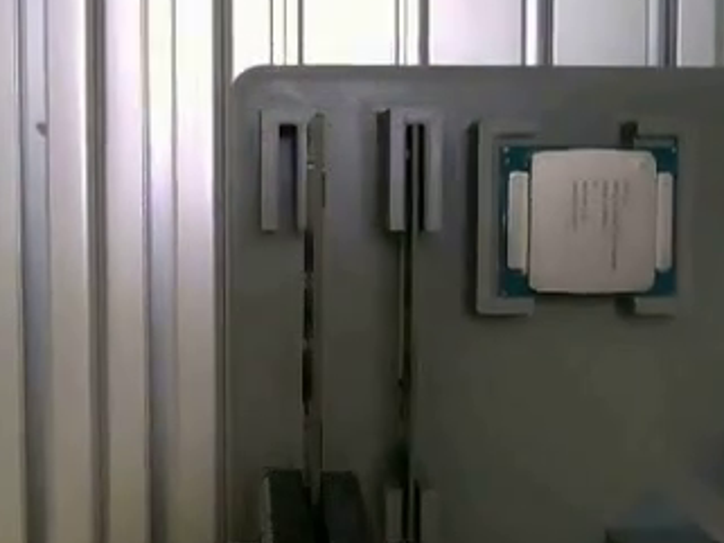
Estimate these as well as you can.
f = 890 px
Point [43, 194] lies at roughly 27.2 cm from the camera.
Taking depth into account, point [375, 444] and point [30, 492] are 11.1 cm apart.
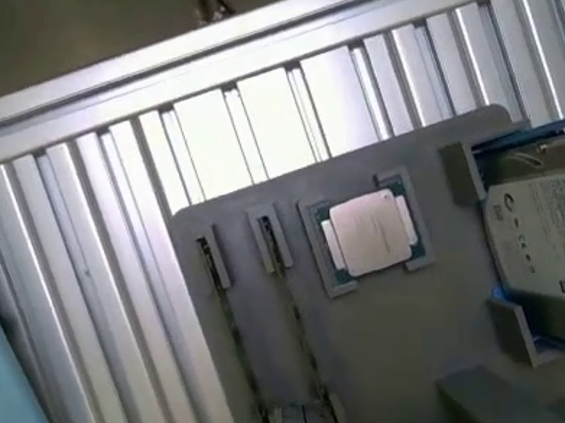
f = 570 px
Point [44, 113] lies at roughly 34.3 cm from the camera.
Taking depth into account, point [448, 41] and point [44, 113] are 24.8 cm apart.
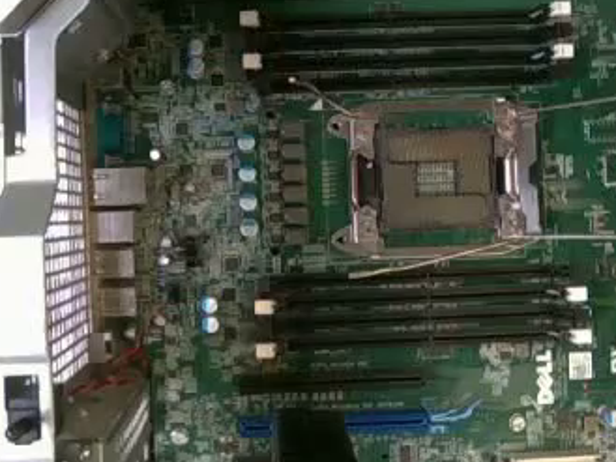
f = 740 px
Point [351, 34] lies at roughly 35.7 cm from the camera.
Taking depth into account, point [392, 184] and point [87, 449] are 18.9 cm apart.
